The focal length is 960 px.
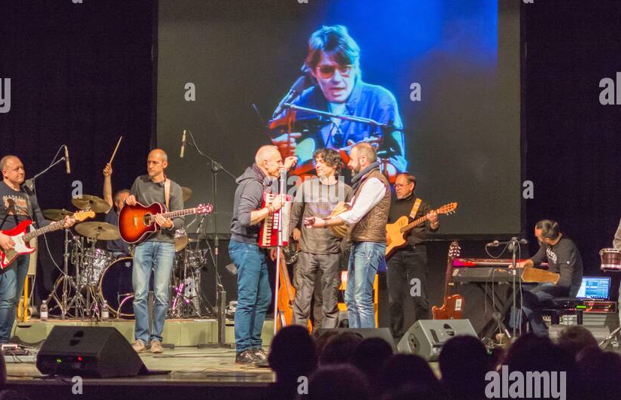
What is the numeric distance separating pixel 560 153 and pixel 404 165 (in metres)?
2.06

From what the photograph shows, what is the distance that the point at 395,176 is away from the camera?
10768mm

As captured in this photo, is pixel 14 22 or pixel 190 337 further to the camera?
pixel 14 22

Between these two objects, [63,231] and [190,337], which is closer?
[190,337]

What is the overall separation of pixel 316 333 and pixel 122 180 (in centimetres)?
604

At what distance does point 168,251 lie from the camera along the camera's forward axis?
27.1 ft

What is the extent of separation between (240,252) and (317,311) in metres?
1.03

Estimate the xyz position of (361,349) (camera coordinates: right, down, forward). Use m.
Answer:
(0.24, 0.71, 4.54)

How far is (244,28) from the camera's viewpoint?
11050mm

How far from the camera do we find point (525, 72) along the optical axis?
10981mm

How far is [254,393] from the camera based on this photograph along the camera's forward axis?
19.7 ft

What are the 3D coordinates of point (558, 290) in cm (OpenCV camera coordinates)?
(230, 84, 893)

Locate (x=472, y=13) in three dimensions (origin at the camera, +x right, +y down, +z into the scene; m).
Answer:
(1.84, -2.11, 10.98)

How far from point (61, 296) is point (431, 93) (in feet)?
17.0

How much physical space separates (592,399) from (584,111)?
8.03 metres

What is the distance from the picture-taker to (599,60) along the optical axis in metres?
11.3

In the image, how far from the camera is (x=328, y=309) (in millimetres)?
7376

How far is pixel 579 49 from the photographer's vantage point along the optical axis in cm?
1138

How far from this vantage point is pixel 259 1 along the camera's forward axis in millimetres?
11044

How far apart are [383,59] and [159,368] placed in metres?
5.18
